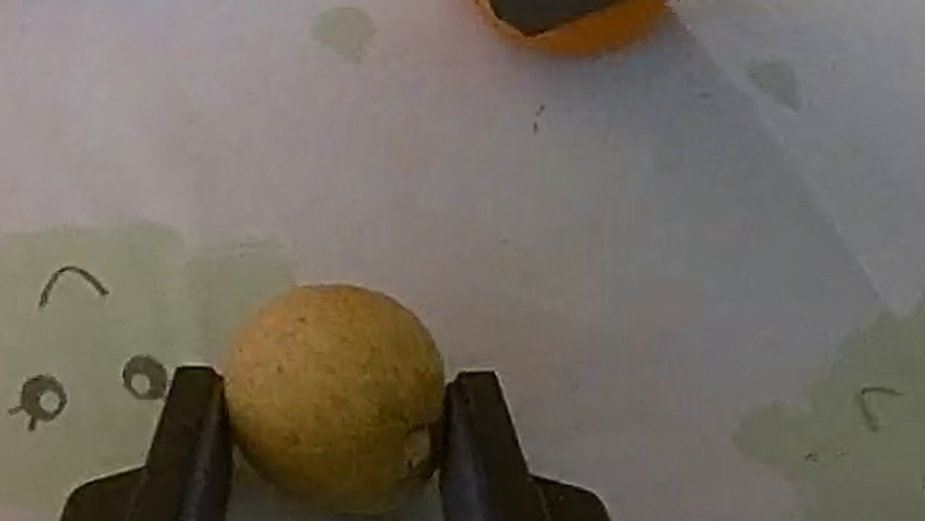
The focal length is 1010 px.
**At what distance from the camera does the small tan round fruit located at (333, 377) appear (cm)?**
Around 10.5 centimeters.

**Does the small tan round fruit located at (333, 377) measure wider than 1 centimeter across?**
Yep.

